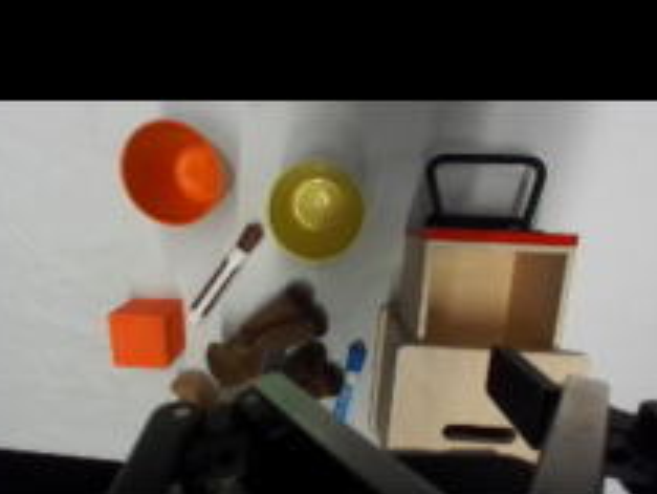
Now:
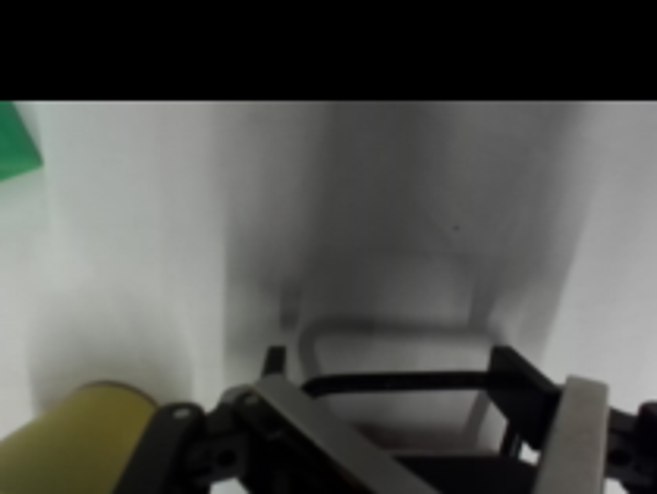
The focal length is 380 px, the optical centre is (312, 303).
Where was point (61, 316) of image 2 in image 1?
[303, 133]
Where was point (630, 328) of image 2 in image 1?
[591, 148]
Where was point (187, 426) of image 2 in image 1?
on the gripper
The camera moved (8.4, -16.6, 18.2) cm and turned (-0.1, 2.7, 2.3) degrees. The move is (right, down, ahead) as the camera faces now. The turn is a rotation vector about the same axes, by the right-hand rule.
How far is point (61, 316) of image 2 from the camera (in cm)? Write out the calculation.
Match in image 1: (303, 133)
Lens distortion: small
Corrected for the turn = (303, 133) rotated by (0.1, -2.7, -2.3) degrees = (278, 133)
Disparity in x = 278 − 61 = 217 px
Pixels from centre = 278 − 312 = -34 px
Depth = (focal length × move right − pixels from centre × move ahead) / disparity = (380 × 8.4 − (-34) × 18.2) / 217 = (3192 − (-618.8)) / 217 = 3810.8 / 217 = 17.6 cm
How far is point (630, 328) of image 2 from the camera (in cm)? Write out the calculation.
Match in image 1: (591, 148)
Lens distortion: small
Corrected for the turn = (591, 148) rotated by (0.1, -2.7, -2.3) degrees = (558, 142)
Disparity in y = 142 − 328 = -186 px
Pixels from centre = 142 − 303 = -161 px
Depth = (focal length × move down − pixels from centre × move ahead) / disparity = (380 × (-16.6) − (-161) × 18.2) / (-186) = (-6308 − (-2930.2)) / (-186) = -3377.8 / (-186) = 18.2 cm
